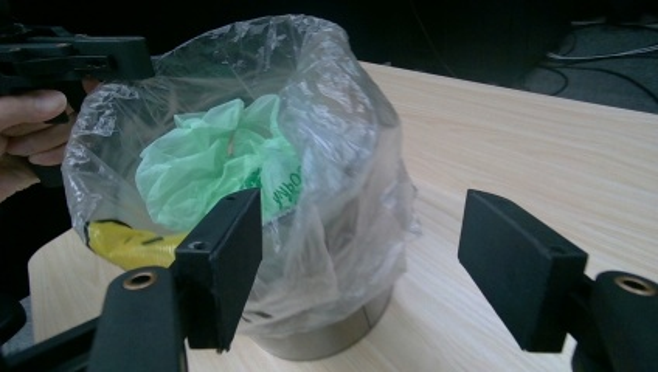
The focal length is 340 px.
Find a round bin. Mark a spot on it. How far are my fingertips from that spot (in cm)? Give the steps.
Where the fingertips would meet: at (354, 211), depth: about 11.2 cm
Round bin: at (326, 343), depth: about 24.6 cm
Forward = object depth - fingertip depth = 24.6 - 11.2 = 13.4 cm
Right of the fingertips: about -1.0 cm
Down from the fingertips: about 10.6 cm
Distance = sqrt(forward^2 + right^2 + down^2) = sqrt(13.4^2 + (-1.0)^2 + 10.6^2) = 17.1 cm
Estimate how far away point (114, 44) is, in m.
0.200
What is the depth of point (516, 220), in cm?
7.8
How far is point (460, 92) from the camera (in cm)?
48.0
